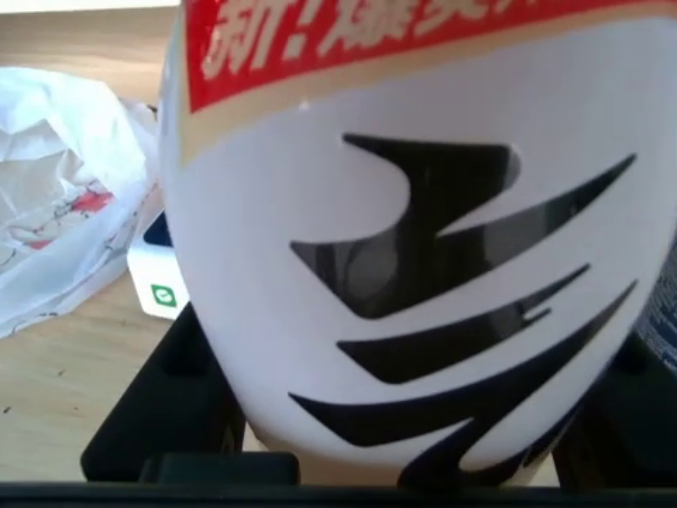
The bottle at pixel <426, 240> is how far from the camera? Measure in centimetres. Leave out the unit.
5.3
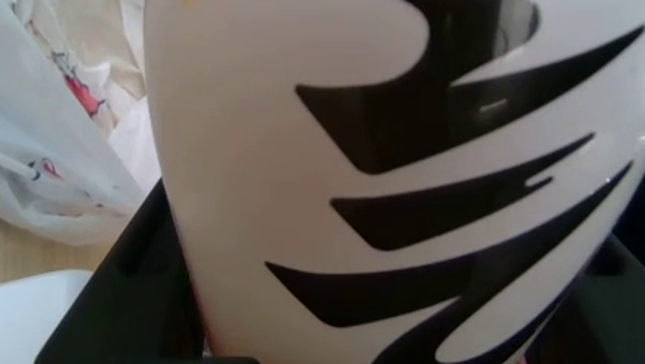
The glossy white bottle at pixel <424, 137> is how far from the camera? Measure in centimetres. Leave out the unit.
5.6
